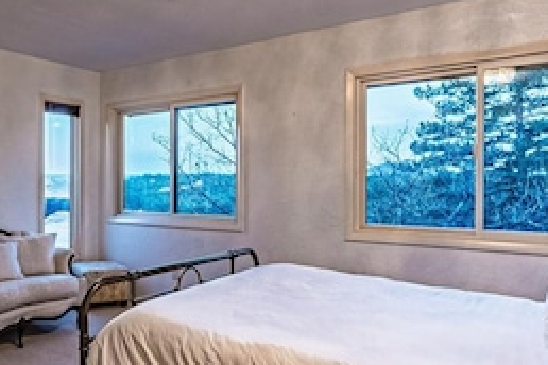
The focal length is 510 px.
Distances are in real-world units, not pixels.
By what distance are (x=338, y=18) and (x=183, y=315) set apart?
2.76m

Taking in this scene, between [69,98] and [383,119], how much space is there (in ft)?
10.1

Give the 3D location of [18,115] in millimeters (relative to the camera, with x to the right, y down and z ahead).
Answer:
(-2483, -652, 4460)

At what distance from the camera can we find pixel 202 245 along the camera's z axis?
16.0 feet

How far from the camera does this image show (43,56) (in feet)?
15.0

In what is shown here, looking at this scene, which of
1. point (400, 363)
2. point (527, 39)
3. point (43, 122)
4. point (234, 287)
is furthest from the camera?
point (43, 122)

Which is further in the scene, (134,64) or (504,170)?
(134,64)

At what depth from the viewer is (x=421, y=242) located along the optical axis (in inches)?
157

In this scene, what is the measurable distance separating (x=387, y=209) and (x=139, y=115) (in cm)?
273

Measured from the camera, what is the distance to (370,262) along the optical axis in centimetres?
412

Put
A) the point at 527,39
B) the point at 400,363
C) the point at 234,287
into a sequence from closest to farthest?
the point at 400,363 → the point at 234,287 → the point at 527,39

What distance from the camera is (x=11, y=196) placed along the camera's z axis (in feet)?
14.5

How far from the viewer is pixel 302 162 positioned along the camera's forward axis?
14.3 ft

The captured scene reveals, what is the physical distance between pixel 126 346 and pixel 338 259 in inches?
96.2

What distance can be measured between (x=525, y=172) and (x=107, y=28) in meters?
3.14

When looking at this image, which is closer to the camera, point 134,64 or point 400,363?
point 400,363

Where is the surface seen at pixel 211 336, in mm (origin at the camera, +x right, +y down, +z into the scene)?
(-259, 580, 1929)

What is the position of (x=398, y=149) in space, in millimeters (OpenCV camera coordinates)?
(855, -256, 4191)

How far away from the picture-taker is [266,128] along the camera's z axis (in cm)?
451

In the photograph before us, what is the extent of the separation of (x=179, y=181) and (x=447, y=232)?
8.05ft

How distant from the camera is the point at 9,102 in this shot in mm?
4375

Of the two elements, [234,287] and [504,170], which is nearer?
[234,287]

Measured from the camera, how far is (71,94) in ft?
16.5
